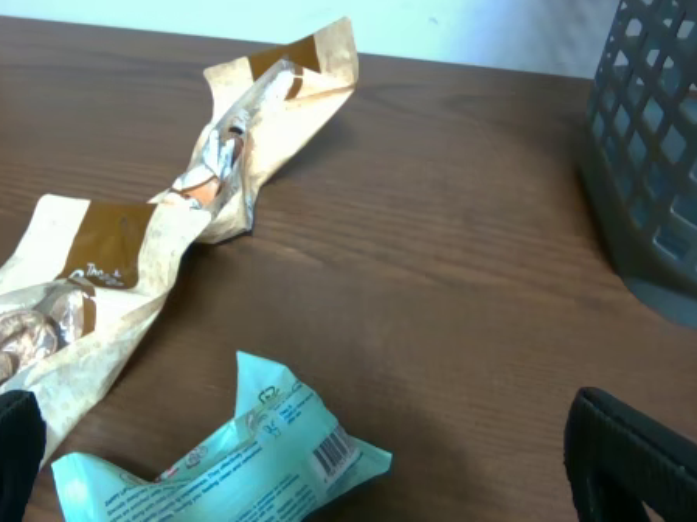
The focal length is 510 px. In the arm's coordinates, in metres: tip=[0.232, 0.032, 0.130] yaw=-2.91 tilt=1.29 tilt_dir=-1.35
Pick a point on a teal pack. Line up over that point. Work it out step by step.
Teal pack: pixel (281, 460)
Where the gripper would land: below the picture
Gap right in the picture ≈ 0.005 m
Gap up in the picture ≈ 0.038 m
Picture right, in the arm's axes = (cos(yaw), sin(yaw)) = (cos(-2.91), sin(-2.91)) = (-0.973, -0.230)
Picture up, in the arm's axes = (-sin(yaw), cos(yaw)) = (0.230, -0.973)
Move = gap right · picture right + gap up · picture up = 0.005 · (-0.973, -0.230) + 0.038 · (0.230, -0.973) = (0.004, -0.038) m
Goal = tip + move = (0.232, 0.032) + (0.004, -0.038) = (0.236, -0.006) m
Length of the move = √(0.004² + (-0.038)²) = 0.038 m
Lined up before moving (within 0.02 m)? 0.038 ≥ 0.02, so no
